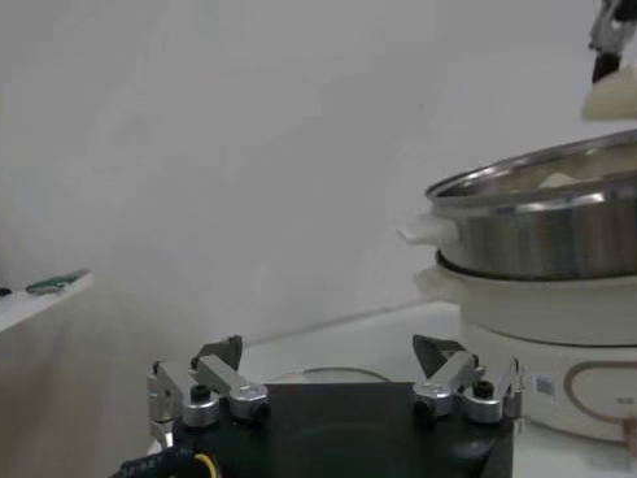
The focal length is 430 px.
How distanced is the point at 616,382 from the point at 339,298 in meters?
0.471

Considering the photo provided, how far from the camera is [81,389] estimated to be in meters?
0.803

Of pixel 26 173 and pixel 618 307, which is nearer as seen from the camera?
pixel 618 307

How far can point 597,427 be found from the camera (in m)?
0.338

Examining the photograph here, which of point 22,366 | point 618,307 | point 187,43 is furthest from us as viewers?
point 22,366

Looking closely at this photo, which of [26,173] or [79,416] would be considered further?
[79,416]

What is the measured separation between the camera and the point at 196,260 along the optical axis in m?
0.752

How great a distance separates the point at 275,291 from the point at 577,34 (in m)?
0.635

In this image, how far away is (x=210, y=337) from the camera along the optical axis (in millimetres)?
776

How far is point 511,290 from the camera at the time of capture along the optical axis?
35.2 centimetres

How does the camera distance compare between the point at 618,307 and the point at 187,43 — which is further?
the point at 187,43

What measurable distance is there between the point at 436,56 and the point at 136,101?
0.497 metres

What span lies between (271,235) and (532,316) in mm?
471

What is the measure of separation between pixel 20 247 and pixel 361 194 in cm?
62.9

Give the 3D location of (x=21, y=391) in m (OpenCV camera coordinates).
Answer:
(-0.584, 0.299, 0.809)

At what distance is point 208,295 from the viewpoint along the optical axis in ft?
2.500

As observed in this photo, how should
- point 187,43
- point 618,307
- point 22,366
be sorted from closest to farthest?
point 618,307, point 187,43, point 22,366

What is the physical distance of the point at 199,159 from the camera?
721 millimetres

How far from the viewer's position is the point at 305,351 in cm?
67.5

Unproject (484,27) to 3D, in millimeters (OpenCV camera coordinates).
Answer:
(258, -327, 668)

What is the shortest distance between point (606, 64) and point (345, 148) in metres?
0.366

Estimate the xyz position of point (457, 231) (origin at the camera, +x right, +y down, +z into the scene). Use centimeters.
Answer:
(12.4, -0.6, 38.4)

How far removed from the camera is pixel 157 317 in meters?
0.773
